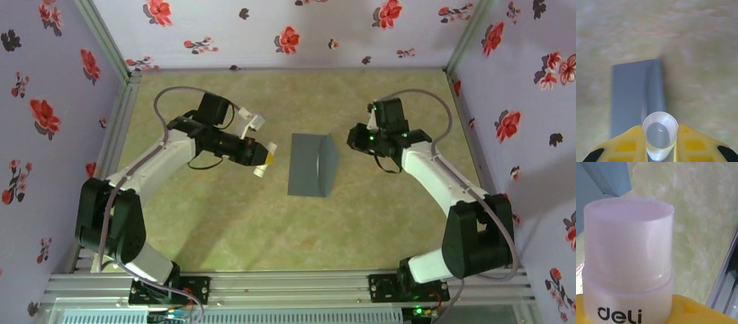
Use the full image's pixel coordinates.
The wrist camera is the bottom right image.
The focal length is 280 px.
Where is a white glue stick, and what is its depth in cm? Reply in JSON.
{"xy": [626, 264], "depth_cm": 6.3}
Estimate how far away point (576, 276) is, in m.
0.268
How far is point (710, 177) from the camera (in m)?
0.451
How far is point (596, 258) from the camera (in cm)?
6.5
